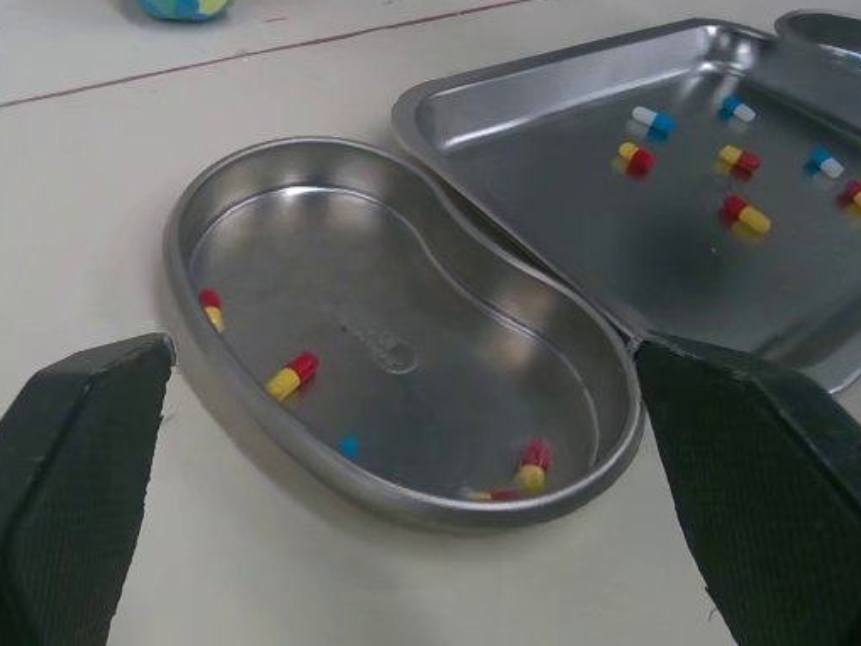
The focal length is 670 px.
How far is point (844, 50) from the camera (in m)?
0.467
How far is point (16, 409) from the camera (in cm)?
7.2
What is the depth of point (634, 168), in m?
0.329
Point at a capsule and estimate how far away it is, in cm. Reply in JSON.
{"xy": [738, 207], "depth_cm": 30.7}
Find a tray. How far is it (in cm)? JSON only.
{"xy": [458, 356], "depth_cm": 22.6}
